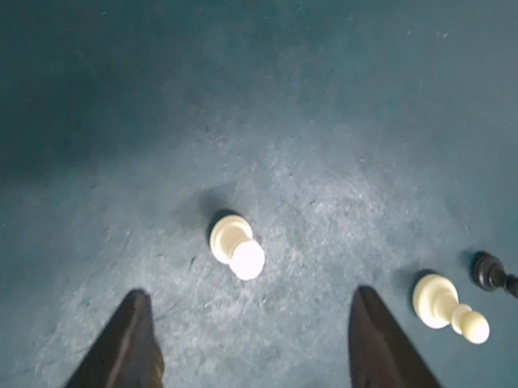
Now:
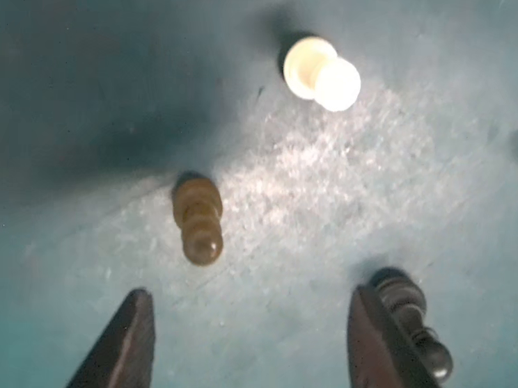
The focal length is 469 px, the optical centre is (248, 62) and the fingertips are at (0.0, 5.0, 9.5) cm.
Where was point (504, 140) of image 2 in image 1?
[387, 278]
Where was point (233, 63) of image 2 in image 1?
[170, 241]
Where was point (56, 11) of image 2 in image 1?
[28, 213]
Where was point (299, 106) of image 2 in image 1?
[223, 269]
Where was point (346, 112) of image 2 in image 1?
[260, 272]
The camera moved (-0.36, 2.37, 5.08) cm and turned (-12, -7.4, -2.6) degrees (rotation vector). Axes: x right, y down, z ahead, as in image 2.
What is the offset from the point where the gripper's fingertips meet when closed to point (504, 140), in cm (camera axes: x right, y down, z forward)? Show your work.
In image 1: (387, 278)
Lens distortion: small
With the camera's turn undone = (387, 278) rotated by (12, 7.4, 2.6) degrees = (435, 182)
Disparity in x = 435 - 504 = -69 px
Pixels from centre = 435 - 248 = 187 px
Depth = (focal length × move right - pixels from centre × move ahead) / disparity = (469 × (-0.36) - 187 × 5.08) / (-69) = (-168.84 - 949.96) / (-69) = -1118.8 / (-69) = 16.2 cm
Right of the camera ≈ 8.8 cm
Down from the camera ≈ 2.5 cm
Offset = (right, down, depth) - fingertips = (8.8, 2.5, 16.2) - (0.0, 5.0, 9.5) = (8.8, -2.5, 6.7) cm
Between the fingers? no
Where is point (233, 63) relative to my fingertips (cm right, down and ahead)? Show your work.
In image 1: (170, 241)
Lens distortion: small, but non-square pixels can throw off triangulation
Depth by eye ≈ 14.1 cm
Right of the camera = (x - centre x) × depth / focal length = (233 - 248) × 14.1 / 469 = -0.5 cm
Down from the camera = (y - centre y) × depth / focal length = (63 - 62) × 14.1 / 469 = 0.0 cm
Offset = (right, down, depth) - fingertips = (-0.5, 0.0, 14.1) - (0.0, 5.0, 9.5) = (-0.5, -5.0, 4.6) cm
Between the fingers? no
